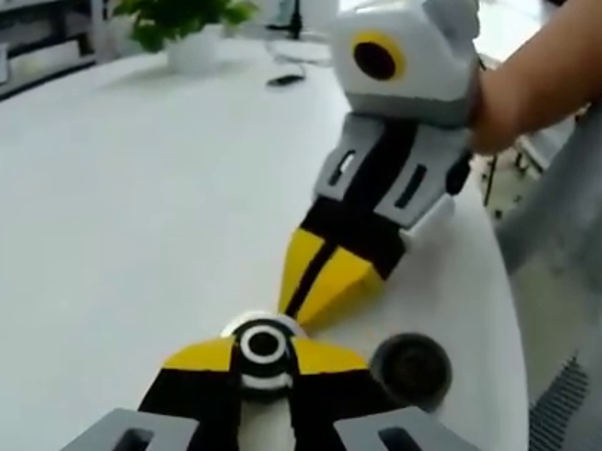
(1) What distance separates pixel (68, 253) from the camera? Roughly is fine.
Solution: 7 inches.
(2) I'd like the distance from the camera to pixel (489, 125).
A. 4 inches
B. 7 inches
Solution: B
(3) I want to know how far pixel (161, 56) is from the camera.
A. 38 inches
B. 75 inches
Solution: A
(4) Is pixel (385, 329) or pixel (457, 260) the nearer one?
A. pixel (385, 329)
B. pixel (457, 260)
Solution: A
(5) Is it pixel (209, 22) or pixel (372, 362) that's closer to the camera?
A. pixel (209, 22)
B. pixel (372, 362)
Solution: B
